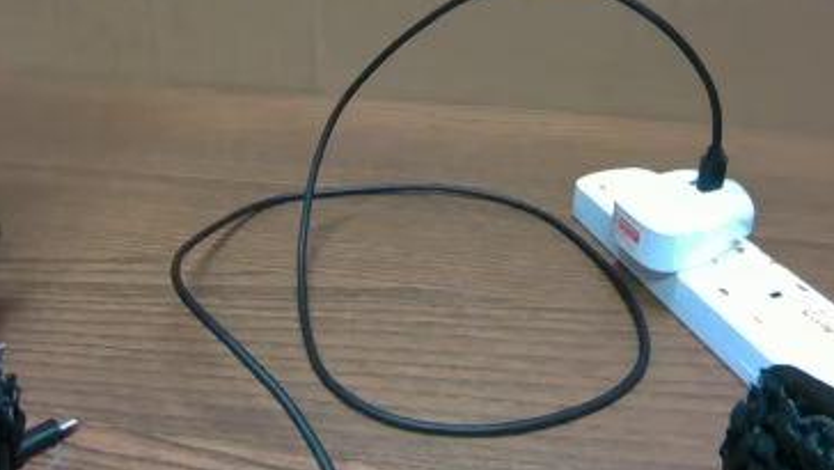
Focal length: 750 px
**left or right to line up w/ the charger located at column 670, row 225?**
right

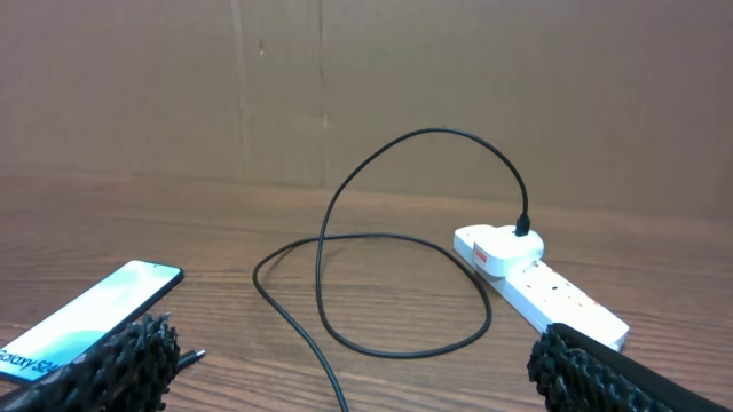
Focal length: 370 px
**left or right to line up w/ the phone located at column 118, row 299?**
left

